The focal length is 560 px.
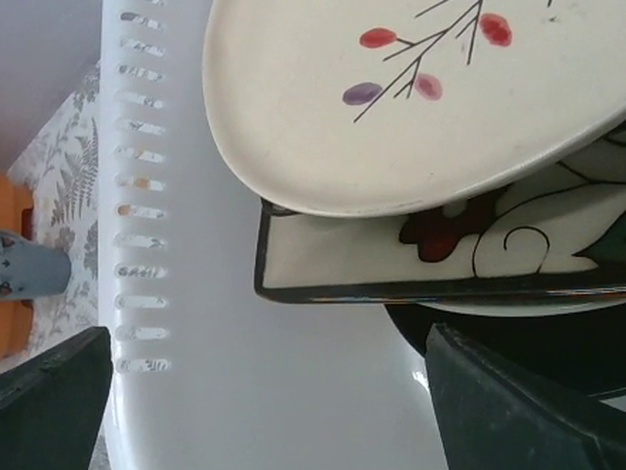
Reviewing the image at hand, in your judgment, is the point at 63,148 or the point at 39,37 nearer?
the point at 39,37

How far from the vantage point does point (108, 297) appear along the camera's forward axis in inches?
8.01

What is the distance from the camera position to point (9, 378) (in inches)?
3.91

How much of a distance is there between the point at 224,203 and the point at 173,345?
62 millimetres

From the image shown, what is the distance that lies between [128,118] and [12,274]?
1.291 feet

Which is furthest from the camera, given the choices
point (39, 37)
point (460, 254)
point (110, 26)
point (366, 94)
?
point (39, 37)

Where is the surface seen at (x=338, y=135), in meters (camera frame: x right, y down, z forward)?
(0.008, -0.033, 0.187)

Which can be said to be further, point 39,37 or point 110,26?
point 39,37

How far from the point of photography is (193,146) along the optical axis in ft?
0.749

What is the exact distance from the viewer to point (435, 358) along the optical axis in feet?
0.474

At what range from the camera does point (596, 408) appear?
93 mm

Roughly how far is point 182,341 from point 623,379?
0.489ft

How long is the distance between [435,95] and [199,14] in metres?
0.131

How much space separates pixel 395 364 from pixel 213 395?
0.109 meters

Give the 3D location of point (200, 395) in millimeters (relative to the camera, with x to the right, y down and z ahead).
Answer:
(-43, 61, 207)

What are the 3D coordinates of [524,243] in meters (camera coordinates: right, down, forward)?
(0.055, 0.002, 0.150)

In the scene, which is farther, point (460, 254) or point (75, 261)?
point (75, 261)

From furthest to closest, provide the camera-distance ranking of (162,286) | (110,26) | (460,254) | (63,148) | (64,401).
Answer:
(63,148) > (110,26) > (162,286) > (460,254) > (64,401)

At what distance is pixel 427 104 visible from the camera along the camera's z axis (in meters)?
0.166

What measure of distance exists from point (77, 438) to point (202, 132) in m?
0.145

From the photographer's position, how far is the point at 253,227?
235 millimetres

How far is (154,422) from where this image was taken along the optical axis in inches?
7.56

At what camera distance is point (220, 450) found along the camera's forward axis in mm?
202
